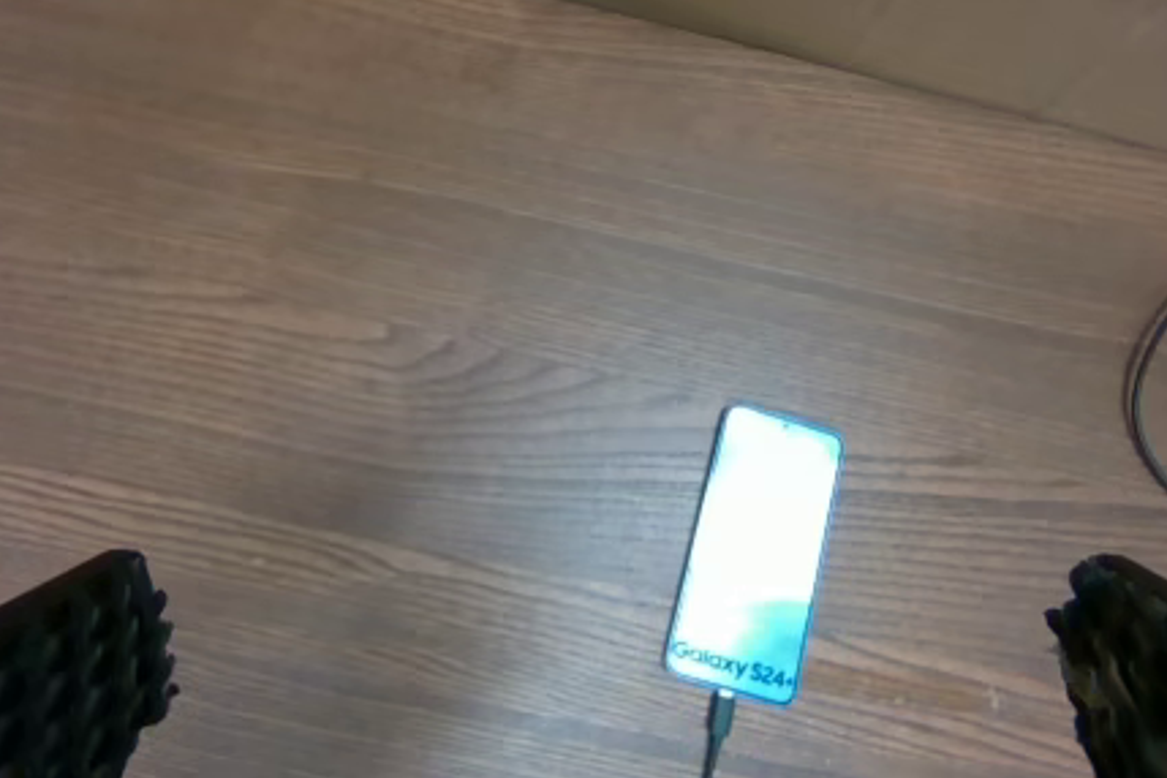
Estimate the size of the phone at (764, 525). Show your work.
True span ≈ 15.7 cm
Endpoints: (726, 686), (791, 416)
Span in pixels = sqrt((791 - 726)^2 + (686 - 416)^2) = 278 px
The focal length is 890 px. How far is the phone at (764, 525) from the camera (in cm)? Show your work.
Distance from the camera = focal length * true span / span in pixels = 890 * 15.7 / 278 = 50.3 cm
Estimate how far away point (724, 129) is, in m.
0.601
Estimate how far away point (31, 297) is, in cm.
50.6
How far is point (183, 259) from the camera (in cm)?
52.4
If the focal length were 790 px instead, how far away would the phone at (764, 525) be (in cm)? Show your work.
Distance from the camera = focal length * true span / span in pixels = 790 * 15.7 / 278 = 44.6 cm
